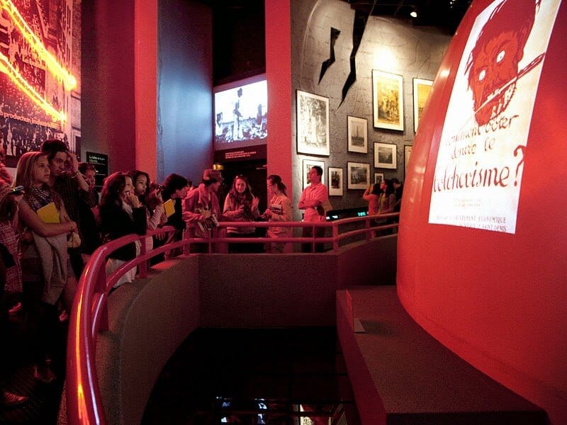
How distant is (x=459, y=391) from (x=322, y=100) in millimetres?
7056

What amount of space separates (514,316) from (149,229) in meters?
3.02

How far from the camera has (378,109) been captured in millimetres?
9516

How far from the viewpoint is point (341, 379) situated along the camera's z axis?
11.7 ft

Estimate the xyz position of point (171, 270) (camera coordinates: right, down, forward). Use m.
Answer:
(-1.06, 0.55, 3.90)

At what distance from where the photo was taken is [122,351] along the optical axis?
7.44ft

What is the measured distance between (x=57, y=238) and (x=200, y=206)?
8.10 feet

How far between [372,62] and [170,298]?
7620mm

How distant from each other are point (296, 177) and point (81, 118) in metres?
4.23

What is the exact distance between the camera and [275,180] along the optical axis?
5.76m

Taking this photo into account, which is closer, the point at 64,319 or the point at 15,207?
the point at 15,207

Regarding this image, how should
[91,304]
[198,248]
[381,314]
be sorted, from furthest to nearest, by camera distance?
[198,248], [381,314], [91,304]

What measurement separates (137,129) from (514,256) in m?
7.82

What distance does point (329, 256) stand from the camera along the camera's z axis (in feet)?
17.1

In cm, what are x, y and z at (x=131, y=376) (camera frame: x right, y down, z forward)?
(-90, 98, 245)

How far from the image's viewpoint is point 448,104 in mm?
3140

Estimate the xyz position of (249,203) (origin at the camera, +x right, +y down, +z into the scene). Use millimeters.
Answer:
(-461, -122, 5650)

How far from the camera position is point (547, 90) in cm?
205

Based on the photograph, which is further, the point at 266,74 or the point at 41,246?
the point at 266,74

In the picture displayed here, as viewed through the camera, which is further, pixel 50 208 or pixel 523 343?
pixel 50 208

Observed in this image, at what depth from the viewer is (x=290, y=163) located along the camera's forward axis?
7.81m

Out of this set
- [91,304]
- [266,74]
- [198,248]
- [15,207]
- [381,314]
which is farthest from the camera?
[266,74]

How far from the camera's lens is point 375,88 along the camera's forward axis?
30.9ft
